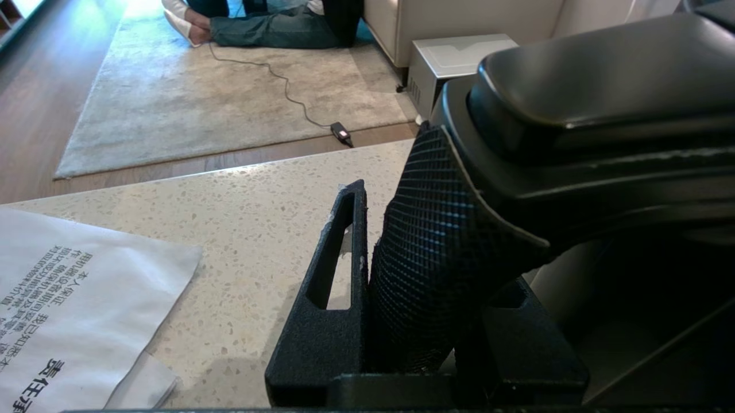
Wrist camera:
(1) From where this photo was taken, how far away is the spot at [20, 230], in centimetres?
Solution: About 25.3cm
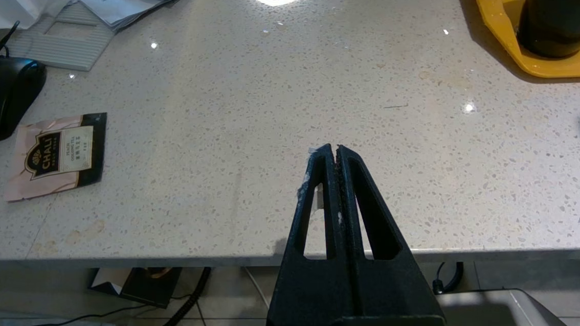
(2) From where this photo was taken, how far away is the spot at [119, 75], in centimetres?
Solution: About 40.7cm
